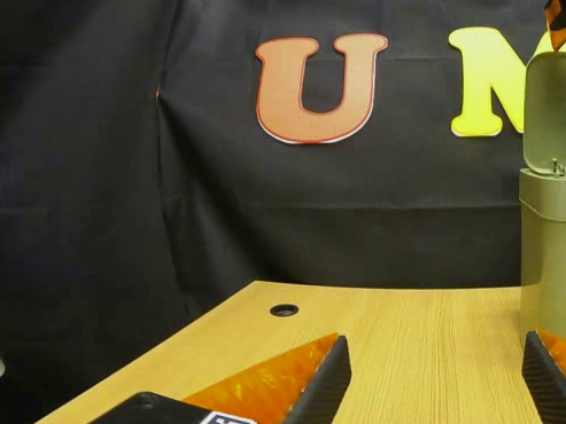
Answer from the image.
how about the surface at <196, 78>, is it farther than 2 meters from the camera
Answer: No
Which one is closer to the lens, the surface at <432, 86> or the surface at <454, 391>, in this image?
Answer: The surface at <454, 391>
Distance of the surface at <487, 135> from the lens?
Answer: Approximately 0.645 meters
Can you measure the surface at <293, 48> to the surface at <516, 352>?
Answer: Approximately 0.793 meters
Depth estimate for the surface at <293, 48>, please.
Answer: Approximately 0.763 meters
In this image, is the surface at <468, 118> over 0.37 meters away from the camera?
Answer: Yes
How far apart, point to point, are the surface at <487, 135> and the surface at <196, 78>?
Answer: Approximately 0.683 meters
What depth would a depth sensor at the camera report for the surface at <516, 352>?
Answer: Approximately 0.378 meters
